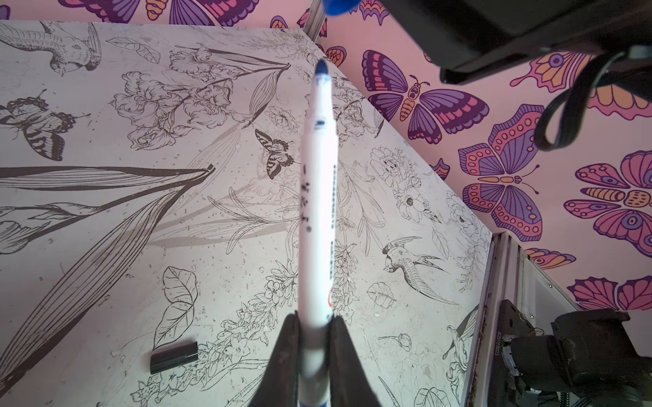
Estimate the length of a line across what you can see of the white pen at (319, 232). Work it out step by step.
Physical span ≈ 1.3 cm
Edge pixels: (299, 232), (335, 233)
Span in pixels = √((335 - 299)² + (233 - 232)²) = 36 px
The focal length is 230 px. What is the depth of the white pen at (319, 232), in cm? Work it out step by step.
Depth = focal length × physical span / span in pixels = 230 × 1.3 / 36 = 8.3 cm
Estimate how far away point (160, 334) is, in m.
0.20
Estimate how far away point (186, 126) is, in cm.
31.8
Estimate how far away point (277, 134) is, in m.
0.39
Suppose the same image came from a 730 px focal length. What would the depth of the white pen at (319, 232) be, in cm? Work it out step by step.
Depth = focal length × physical span / span in pixels = 730 × 1.3 / 36 = 26.4 cm
